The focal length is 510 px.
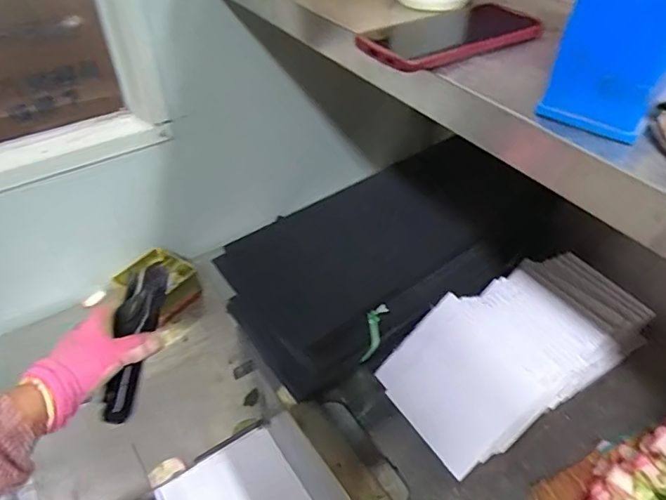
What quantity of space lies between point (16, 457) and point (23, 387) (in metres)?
0.059

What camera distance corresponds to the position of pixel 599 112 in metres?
0.334

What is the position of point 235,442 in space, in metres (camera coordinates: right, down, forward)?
(-0.129, 0.255, 0.675)

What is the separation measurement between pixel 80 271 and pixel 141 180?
19.0 cm

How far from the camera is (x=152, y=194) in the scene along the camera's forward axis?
0.856 m

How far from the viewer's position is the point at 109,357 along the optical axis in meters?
0.502

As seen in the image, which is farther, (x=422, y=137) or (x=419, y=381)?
(x=422, y=137)

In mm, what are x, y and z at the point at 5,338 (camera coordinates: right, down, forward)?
(-533, 145, 829)

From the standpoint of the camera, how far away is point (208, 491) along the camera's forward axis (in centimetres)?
63.7

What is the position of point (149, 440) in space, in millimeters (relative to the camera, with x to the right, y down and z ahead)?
(-258, 267, 714)

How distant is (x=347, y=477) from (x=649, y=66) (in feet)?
1.807

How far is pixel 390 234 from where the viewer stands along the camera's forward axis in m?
0.699

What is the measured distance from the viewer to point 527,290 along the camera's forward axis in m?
0.778

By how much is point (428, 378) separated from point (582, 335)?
0.719ft

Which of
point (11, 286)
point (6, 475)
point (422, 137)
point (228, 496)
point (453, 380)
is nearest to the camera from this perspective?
point (6, 475)

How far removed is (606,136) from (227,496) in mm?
578

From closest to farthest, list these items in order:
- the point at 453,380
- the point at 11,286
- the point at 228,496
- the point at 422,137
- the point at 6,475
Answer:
the point at 6,475 → the point at 228,496 → the point at 453,380 → the point at 11,286 → the point at 422,137

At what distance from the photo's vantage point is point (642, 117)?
1.100ft

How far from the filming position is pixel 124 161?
78.2cm

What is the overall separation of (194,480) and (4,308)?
0.430 meters

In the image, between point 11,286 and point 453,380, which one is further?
point 11,286

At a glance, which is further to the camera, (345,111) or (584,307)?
(345,111)

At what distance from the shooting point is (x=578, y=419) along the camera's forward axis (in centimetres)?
73.9
